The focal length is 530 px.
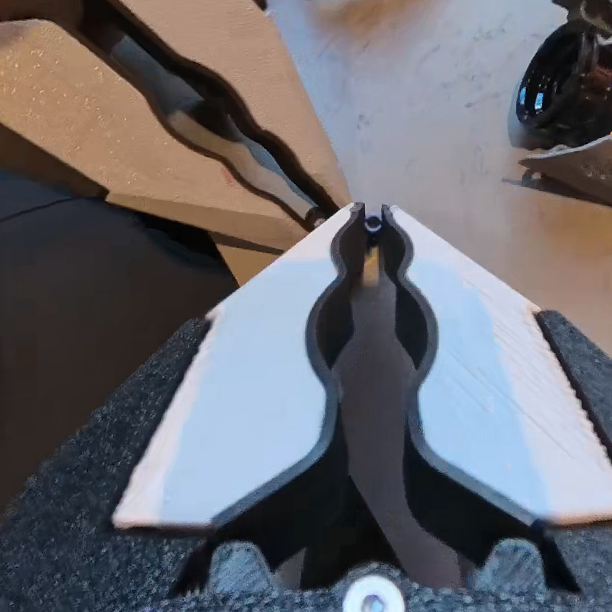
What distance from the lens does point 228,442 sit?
7.7 cm

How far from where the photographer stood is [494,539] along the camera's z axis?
0.067 m

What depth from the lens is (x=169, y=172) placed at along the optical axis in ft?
0.448

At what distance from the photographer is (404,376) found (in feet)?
0.522

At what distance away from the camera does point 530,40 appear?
16.6cm

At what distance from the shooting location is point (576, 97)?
132 mm

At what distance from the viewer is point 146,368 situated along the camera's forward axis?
90 millimetres

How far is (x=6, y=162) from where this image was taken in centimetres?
12.6

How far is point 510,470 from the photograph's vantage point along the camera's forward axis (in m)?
0.068

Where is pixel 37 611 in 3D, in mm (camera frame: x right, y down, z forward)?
(-26, 31, 62)

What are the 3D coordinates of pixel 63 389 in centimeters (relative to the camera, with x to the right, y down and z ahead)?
(-11.3, 3.9, 28.2)
